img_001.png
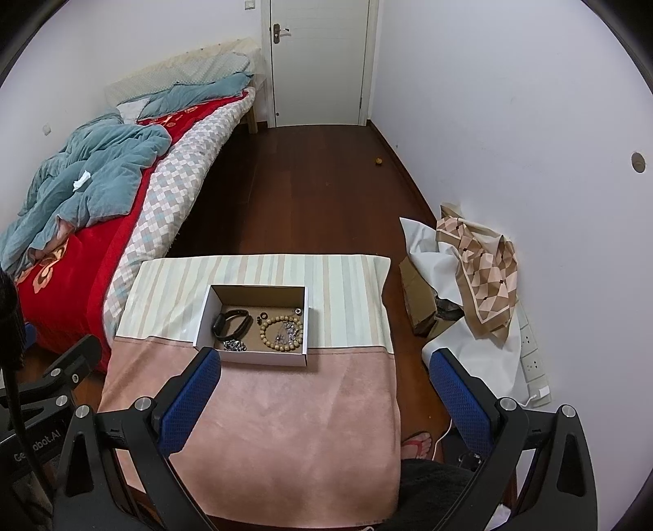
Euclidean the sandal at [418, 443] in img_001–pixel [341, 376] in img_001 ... 52.7 cm
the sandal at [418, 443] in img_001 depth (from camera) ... 64.9 cm
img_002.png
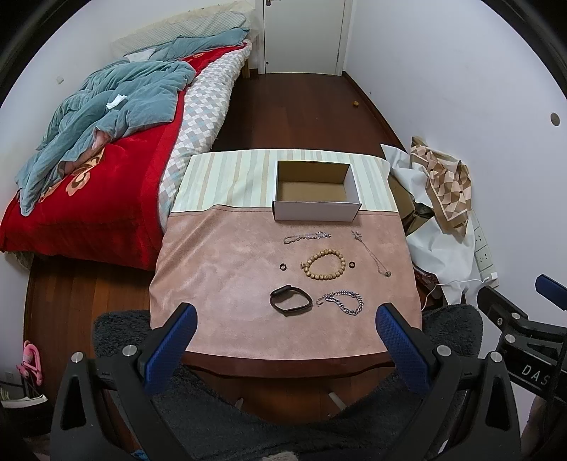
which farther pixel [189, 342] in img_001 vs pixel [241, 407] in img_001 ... pixel [189, 342] in img_001
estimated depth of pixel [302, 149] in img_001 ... 177.6 cm
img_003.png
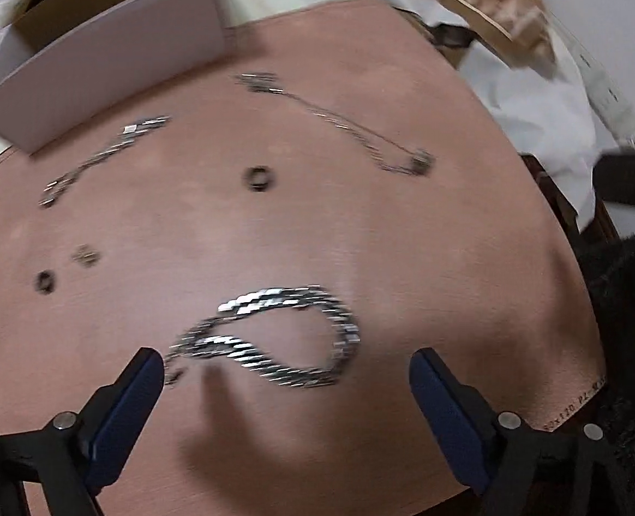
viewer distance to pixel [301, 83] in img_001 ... 172.7 cm
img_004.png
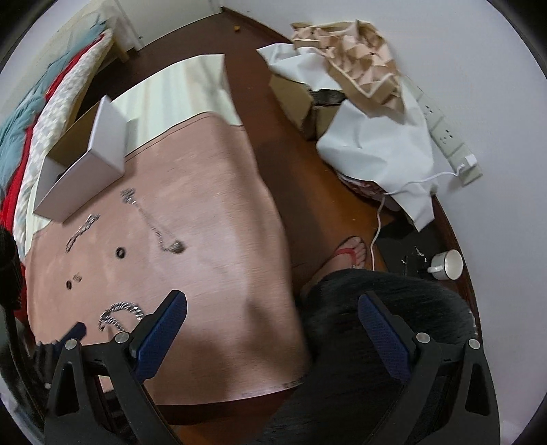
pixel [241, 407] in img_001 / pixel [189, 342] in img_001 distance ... 16.4 cm
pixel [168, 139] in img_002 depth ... 55.8 cm
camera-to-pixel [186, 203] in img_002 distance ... 50.3 cm
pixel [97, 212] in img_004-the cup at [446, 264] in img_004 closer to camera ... pixel [97, 212] in img_004
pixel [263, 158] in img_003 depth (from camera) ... 17.1 cm
